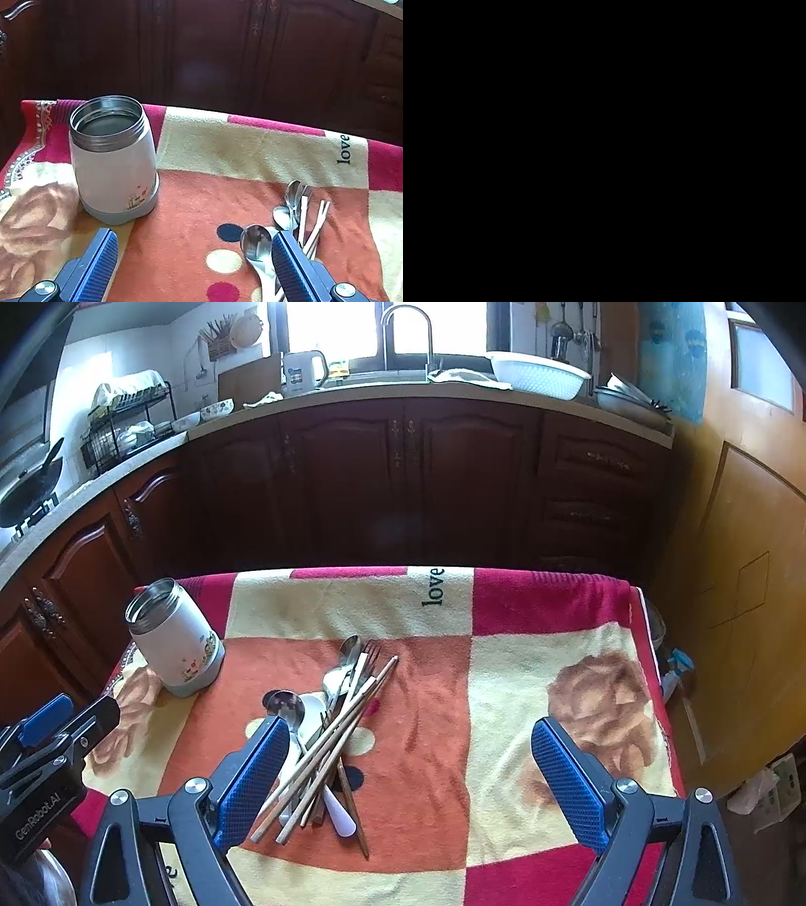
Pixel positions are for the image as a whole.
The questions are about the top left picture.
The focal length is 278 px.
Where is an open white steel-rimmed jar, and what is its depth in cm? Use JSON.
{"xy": [114, 162], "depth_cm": 26.9}
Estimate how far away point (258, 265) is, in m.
0.293
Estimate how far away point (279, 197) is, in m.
0.374
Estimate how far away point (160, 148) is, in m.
0.402
